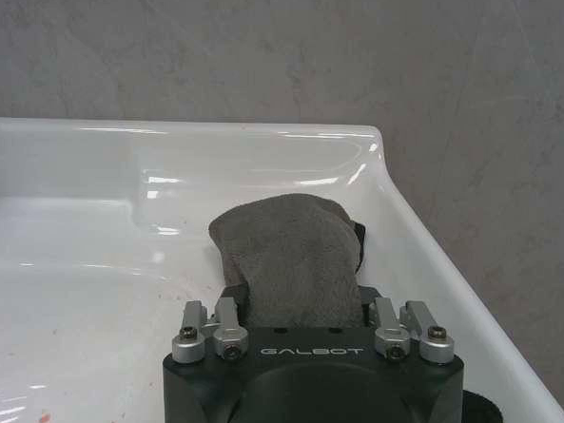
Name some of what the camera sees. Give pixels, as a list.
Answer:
- dark grey towel (287, 257)

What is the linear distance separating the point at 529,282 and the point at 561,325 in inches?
4.35

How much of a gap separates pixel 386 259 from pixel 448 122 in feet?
0.610

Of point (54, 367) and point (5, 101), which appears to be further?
point (5, 101)

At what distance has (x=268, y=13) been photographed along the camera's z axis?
0.992ft

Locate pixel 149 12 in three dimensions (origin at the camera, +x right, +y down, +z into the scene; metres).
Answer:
(-0.106, -0.160, 0.295)

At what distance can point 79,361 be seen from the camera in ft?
0.908

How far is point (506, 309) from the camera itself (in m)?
0.500

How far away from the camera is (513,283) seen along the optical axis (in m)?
0.479

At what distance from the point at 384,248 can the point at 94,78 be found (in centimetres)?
27.8

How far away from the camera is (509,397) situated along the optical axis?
15.0 centimetres

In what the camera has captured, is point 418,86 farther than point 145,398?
Yes

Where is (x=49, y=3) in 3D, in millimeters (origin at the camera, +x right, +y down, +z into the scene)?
(-182, -163, 287)

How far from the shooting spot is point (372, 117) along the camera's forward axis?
1.160 ft

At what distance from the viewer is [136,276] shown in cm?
27.0

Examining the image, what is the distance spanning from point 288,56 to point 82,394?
0.313 m

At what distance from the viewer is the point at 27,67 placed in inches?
12.12

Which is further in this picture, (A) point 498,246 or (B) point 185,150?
(A) point 498,246
